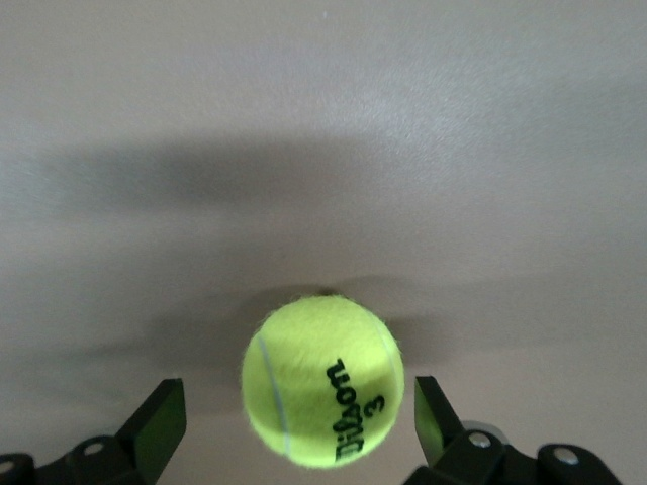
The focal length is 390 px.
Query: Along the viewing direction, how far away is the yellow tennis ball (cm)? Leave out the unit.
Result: 13.8
